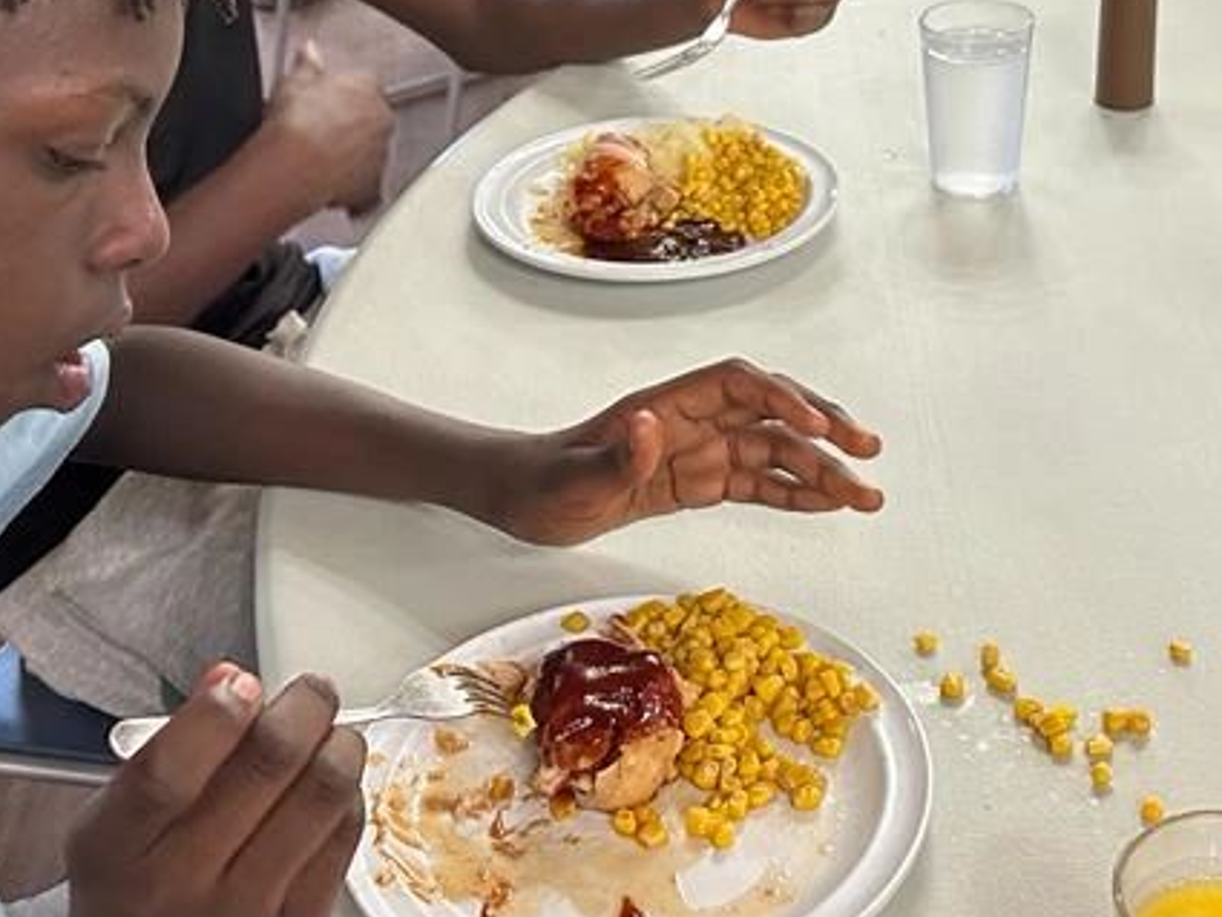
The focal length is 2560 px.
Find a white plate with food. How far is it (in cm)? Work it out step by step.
Position in the image: (611, 878)
Edge pixels: (346, 883), (930, 768)
Span in the image = √((930 - 346)² + (883 - 768)²) = 595 px
True span ≈ 24.0 cm
Distance from the camera = focal length · true span / span in the image = 2560 · 24.0 / 595 = 103.3 cm
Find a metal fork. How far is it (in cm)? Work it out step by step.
Position in the image: (398, 705)
Edge pixels: (107, 740), (513, 688)
Span in the image = √((513 - 107)² + (740 - 688)²) = 409 px
True span ≈ 17.5 cm
Distance from the camera = focal length · true span / span in the image = 2560 · 17.5 / 409 = 109.5 cm
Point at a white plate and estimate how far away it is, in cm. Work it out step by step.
Position in the image: (777, 837)
Edge pixels: (363, 915), (924, 820)
Span in the image = √((924 - 363)² + (915 - 820)²) = 569 px
True span ≈ 22.2 cm
Distance from the camera = focal length · true span / span in the image = 2560 · 22.2 / 569 = 99.9 cm
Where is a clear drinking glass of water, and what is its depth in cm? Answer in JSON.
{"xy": [976, 93], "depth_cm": 151.6}
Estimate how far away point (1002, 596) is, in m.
1.181
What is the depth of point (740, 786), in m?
1.055
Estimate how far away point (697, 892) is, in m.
1.017
